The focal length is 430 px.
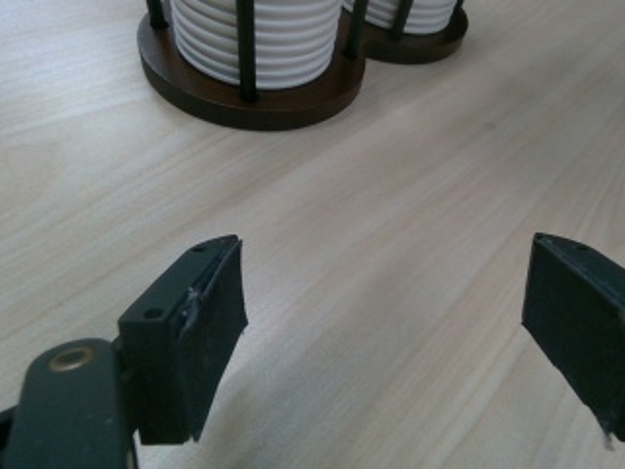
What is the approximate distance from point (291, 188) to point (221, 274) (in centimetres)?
9.1

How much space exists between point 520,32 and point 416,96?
13.7 cm

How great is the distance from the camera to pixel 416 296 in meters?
0.15

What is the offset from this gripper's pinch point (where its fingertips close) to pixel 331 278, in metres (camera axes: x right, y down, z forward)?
(-0.011, 0.008, 0.035)

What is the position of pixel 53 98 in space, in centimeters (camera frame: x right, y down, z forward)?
(-10.5, -5.5, 18.0)

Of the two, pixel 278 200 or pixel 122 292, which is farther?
pixel 278 200

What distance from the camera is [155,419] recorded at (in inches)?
2.73

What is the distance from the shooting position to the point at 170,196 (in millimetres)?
159

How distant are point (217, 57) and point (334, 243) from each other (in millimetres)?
93

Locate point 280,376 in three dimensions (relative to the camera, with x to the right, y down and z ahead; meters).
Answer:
(-0.009, 0.042, 0.125)

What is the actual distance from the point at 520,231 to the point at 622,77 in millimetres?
197

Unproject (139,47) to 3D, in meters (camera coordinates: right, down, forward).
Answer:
(-0.076, -0.082, 0.192)

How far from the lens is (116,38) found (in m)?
0.21

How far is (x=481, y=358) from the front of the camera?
13.7 centimetres

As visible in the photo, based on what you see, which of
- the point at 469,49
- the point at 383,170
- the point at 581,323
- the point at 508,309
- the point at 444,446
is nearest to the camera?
the point at 581,323

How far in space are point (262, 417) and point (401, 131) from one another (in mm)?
142

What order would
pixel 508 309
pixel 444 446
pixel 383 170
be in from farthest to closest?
pixel 383 170
pixel 508 309
pixel 444 446

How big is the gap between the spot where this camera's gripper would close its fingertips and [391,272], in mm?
42

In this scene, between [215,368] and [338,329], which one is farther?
[338,329]

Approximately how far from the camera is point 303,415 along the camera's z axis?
0.393ft

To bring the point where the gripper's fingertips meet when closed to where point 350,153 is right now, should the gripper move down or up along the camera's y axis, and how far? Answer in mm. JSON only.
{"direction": "up", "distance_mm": 43}

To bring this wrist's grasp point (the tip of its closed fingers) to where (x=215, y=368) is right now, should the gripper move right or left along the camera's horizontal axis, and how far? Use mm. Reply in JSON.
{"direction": "left", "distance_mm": 36}

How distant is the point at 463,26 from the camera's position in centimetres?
25.5

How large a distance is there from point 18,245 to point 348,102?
143 millimetres

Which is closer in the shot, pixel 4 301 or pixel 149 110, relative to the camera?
pixel 4 301

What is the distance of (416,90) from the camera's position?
0.23 meters

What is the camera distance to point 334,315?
0.14 m
